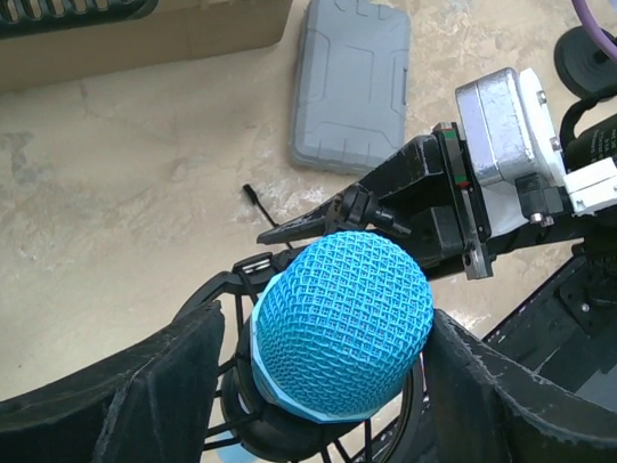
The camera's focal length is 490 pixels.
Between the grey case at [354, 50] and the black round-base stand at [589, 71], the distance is 0.335 metres.
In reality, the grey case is 0.117 metres wide.
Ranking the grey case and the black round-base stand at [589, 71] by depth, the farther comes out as the black round-base stand.
